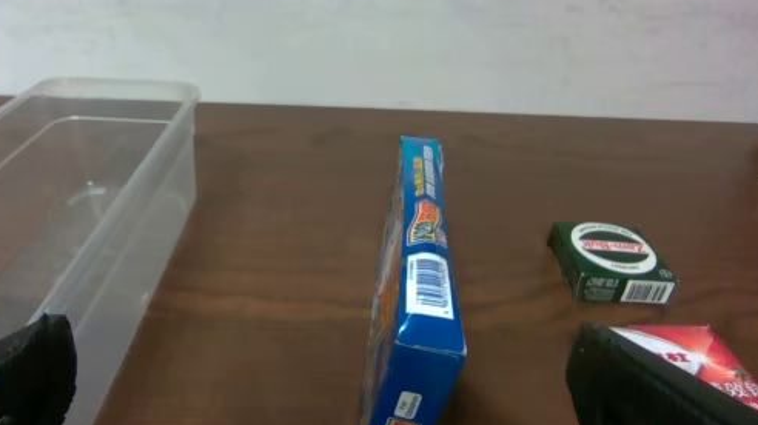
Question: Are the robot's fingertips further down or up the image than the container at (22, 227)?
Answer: down

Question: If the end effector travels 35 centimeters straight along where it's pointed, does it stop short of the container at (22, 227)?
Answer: no

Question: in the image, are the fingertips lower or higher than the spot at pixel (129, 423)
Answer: higher

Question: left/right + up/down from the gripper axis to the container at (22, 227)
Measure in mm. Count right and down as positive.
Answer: [-222, 115]

